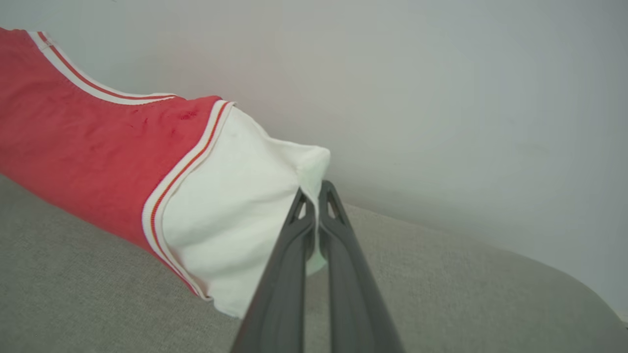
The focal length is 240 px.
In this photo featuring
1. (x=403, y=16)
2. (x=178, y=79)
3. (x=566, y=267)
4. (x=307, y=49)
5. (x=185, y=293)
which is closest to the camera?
(x=185, y=293)

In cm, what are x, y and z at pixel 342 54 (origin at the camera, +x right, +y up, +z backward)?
(3.9, 15.5, -30.8)

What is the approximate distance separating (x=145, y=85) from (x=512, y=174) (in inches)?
24.88

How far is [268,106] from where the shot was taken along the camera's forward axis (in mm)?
386

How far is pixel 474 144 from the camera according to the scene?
0.344 m

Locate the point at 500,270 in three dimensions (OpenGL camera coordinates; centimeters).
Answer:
(22.1, -11.5, -27.3)

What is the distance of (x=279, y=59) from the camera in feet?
1.089

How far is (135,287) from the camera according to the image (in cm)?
20.7

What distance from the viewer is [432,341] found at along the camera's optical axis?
0.204 m

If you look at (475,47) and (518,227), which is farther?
(518,227)

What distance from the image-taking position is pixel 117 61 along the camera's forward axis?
0.401 meters

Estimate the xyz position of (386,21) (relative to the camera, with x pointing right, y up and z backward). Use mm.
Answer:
(86, 177, -273)

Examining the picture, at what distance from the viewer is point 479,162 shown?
36.0 centimetres

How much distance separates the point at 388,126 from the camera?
35.9 centimetres

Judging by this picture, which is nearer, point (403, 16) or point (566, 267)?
point (403, 16)

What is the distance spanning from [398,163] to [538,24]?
23.6 centimetres

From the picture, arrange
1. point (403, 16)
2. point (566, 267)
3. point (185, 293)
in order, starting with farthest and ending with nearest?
point (566, 267) > point (403, 16) > point (185, 293)

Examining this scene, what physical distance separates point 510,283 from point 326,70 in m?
0.343

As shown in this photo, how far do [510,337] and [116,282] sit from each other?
0.369m

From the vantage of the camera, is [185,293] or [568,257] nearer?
[185,293]

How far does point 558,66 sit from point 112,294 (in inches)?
20.22

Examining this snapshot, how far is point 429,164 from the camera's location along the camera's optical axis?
384 mm

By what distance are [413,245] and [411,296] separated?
66mm
